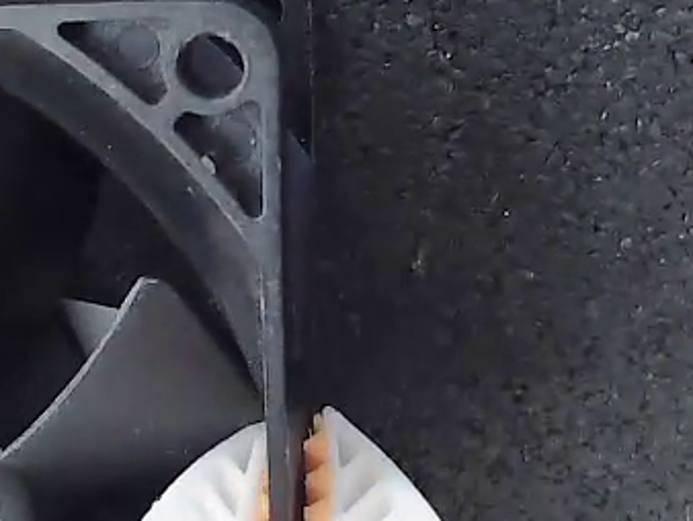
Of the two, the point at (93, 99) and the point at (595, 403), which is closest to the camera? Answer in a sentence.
The point at (93, 99) is nearer the lens.
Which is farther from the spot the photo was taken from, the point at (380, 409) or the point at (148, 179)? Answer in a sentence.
The more distant is the point at (380, 409).
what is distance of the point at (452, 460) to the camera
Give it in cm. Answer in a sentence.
The depth is 12.2 centimeters.
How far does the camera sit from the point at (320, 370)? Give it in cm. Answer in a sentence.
The camera is 11.9 centimeters from the point at (320, 370).
